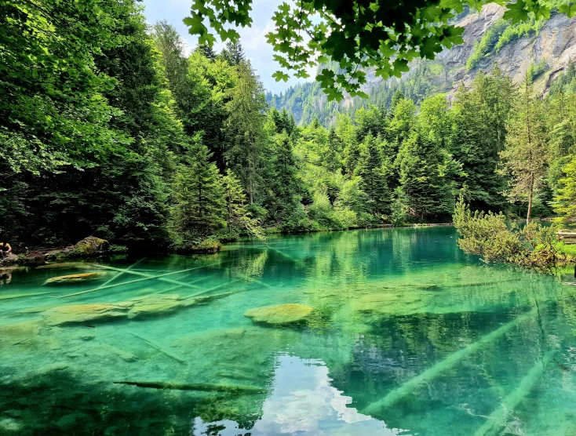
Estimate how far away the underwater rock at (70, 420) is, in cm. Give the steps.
Edge pixels: (56, 425), (86, 415)
Physical size ≈ 37.4 cm
Size in the image = sqrt((86 - 56)^2 + (425 - 415)^2) = 32 px
Focal length ≈ 320 px
Depth = focal length * physical size / size in the image = 320 * 37.4 / 32 = 374.0 cm
